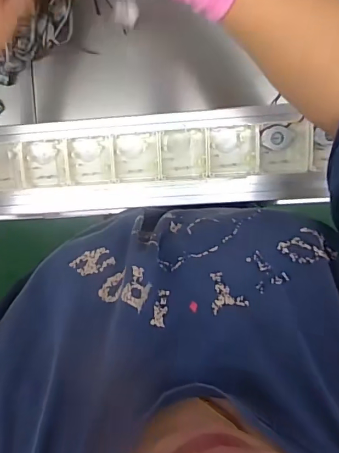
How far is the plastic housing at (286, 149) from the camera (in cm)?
43.8
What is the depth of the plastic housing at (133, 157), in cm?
46.0
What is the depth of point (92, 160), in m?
0.456
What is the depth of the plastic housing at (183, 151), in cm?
45.4
